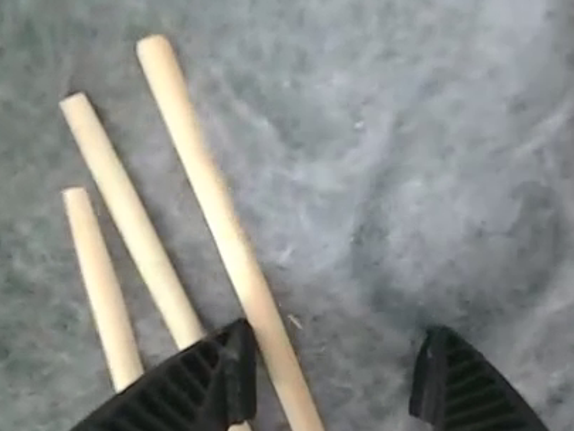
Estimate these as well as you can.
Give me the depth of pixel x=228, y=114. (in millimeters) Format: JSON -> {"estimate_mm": 109}
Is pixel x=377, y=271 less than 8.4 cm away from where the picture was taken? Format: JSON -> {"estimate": false}
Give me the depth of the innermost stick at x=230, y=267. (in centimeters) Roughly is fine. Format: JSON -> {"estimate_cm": 11}
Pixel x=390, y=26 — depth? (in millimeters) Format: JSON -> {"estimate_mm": 106}
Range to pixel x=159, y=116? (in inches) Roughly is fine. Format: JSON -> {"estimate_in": 4}
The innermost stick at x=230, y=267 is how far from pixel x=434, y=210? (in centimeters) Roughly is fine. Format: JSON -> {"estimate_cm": 4}
